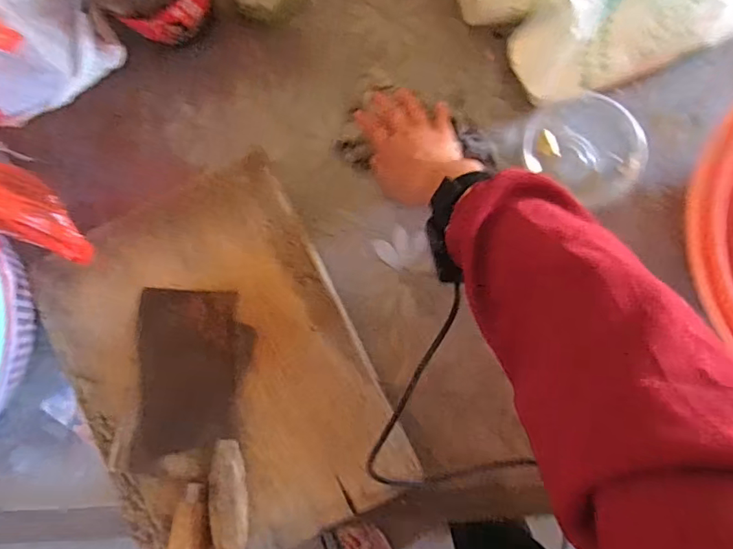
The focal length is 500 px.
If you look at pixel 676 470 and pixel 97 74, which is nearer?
pixel 676 470

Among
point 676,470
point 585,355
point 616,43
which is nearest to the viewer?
point 676,470

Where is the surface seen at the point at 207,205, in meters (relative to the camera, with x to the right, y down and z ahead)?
(-0.168, -0.074, 0.533)

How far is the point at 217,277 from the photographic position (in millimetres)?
533

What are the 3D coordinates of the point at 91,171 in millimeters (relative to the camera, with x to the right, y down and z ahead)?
(-311, -118, 569)

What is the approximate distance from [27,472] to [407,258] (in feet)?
1.518

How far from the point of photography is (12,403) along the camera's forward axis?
0.557 metres

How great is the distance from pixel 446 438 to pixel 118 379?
13.48 inches

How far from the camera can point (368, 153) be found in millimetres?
535

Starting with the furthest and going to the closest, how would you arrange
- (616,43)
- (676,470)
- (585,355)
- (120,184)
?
(120,184) → (616,43) → (585,355) → (676,470)

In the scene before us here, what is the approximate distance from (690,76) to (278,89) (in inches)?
18.19

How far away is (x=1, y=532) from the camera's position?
1.352m

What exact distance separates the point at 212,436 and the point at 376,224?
272 millimetres

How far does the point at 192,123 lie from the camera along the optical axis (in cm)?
57.2

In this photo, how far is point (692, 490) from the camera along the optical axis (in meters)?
0.180

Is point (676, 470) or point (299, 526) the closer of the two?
point (676, 470)

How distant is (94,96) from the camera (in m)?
0.562

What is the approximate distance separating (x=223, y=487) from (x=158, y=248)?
9.74 inches

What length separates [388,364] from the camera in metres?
0.545

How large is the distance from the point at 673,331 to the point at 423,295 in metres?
0.313

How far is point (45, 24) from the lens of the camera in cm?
46.0

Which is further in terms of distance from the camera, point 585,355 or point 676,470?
point 585,355

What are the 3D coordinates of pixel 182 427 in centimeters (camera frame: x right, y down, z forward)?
(-18.3, 15.1, 52.2)
